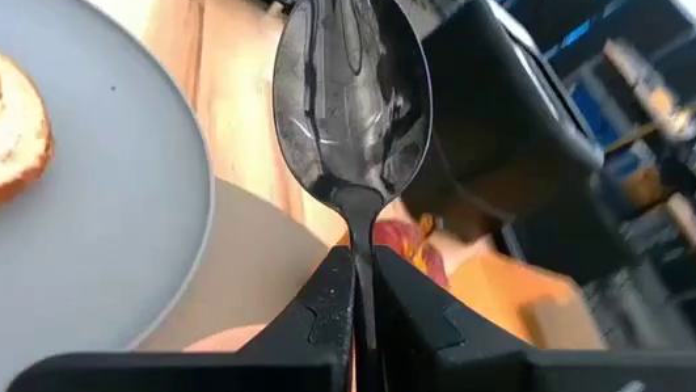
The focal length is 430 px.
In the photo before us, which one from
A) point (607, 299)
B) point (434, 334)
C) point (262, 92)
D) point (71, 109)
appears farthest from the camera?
point (607, 299)

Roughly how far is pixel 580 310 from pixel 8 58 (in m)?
0.52

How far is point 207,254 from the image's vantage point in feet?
0.84

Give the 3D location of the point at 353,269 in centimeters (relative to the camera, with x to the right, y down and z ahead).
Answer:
(0.1, 1.5, 8.9)

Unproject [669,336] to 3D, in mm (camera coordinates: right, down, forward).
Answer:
(1936, 847, 2647)

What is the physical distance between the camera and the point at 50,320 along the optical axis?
0.18m

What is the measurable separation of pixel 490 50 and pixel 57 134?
1.233ft

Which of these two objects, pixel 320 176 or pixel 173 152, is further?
pixel 173 152

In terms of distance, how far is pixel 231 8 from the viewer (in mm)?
420

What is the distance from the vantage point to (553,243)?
236.4cm

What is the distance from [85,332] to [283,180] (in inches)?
7.32

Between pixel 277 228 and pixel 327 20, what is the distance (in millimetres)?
215

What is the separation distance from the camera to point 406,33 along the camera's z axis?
106 mm

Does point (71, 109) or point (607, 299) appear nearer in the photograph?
point (71, 109)

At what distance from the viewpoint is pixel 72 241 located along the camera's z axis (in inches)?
8.01

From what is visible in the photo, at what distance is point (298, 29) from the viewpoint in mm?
110

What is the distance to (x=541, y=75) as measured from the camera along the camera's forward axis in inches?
18.11

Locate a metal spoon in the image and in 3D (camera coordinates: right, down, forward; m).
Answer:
(351,95), at (0.001, -0.026, 0.107)
